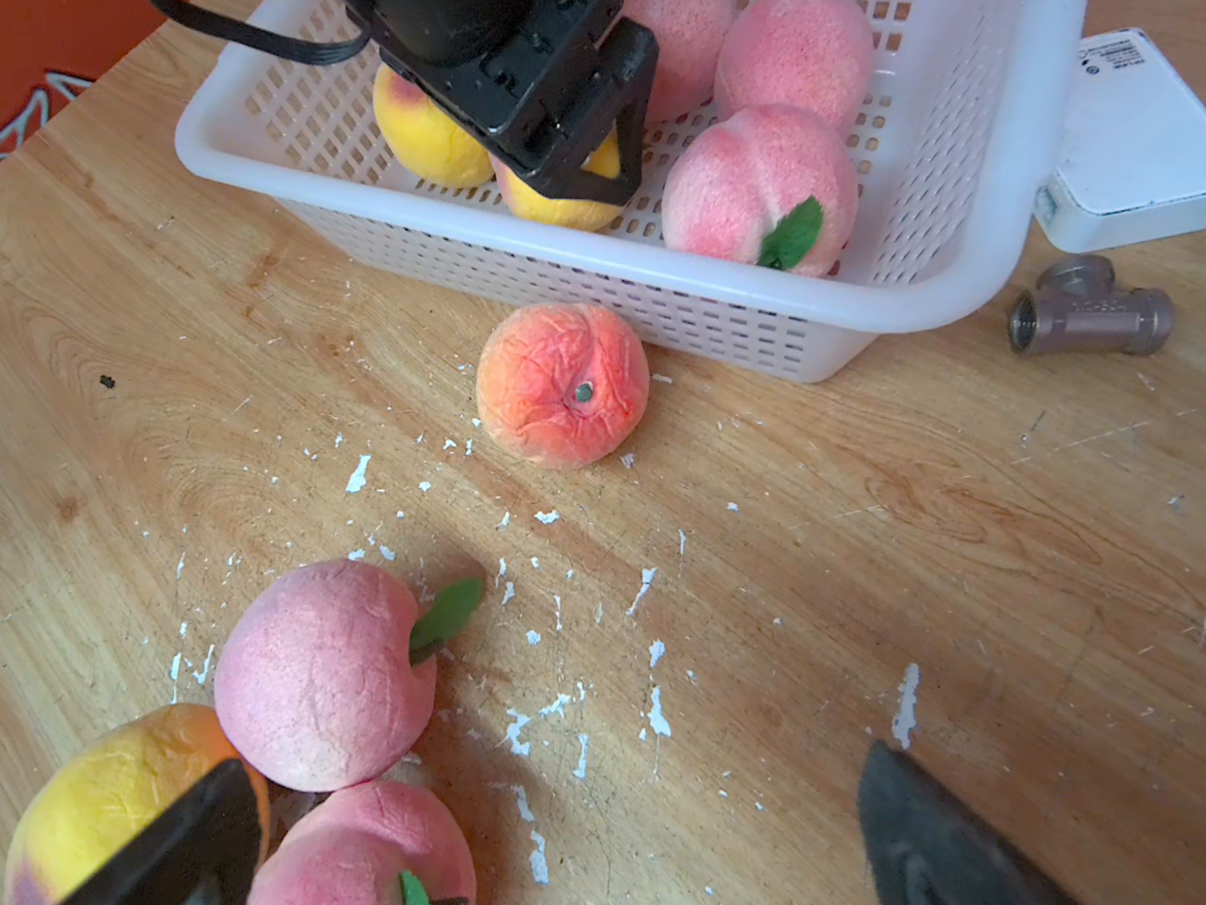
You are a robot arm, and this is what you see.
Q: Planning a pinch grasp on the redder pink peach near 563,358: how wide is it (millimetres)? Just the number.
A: 70
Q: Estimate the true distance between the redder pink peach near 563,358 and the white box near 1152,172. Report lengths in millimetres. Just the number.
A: 271
